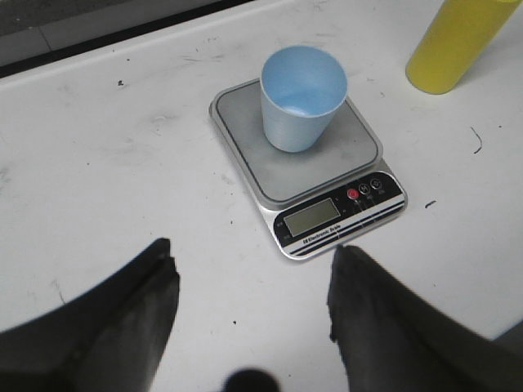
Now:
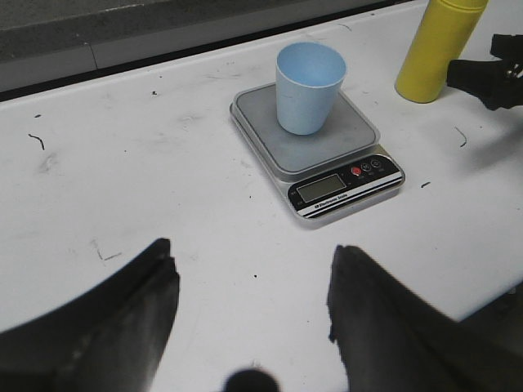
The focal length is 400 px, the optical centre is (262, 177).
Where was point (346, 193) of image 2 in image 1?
[339, 224]
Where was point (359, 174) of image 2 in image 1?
[355, 198]
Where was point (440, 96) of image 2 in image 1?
[457, 85]
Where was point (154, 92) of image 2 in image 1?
[120, 82]
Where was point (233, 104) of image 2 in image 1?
[213, 105]
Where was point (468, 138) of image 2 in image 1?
[484, 142]
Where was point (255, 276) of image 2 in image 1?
[234, 322]
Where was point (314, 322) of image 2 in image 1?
[297, 379]
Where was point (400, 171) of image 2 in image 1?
[402, 193]
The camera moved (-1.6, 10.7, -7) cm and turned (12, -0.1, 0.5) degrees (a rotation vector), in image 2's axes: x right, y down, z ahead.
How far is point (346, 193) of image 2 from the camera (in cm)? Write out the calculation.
Same point in image 1: (339, 224)
Lens distortion: small
Corrected for the turn = (339, 224) rotated by (-12, 0.1, -0.5) degrees = (344, 312)
Parallax in y = 312 - 193 = 119 px
Pixels from centre = 312 - 177 = 135 px
Depth = (focal length × move down - pixels from centre × move ahead) / parallax = (400 × 10.7 - 135 × (-7)) / 119 = (4280 - (-945)) / 119 = 5225 / 119 = 43.9 cm
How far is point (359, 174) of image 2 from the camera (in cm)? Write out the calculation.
Same point in image 1: (355, 198)
Lens distortion: small
Corrected for the turn = (355, 198) rotated by (-12, 0.1, -0.5) degrees = (359, 283)
Parallax in y = 283 - 174 = 109 px
Pixels from centre = 283 - 177 = 106 px
Depth = (focal length × move down - pixels from centre × move ahead) / parallax = (400 × 10.7 - 106 × (-7)) / 109 = (4280 - (-742)) / 109 = 5022 / 109 = 46.1 cm
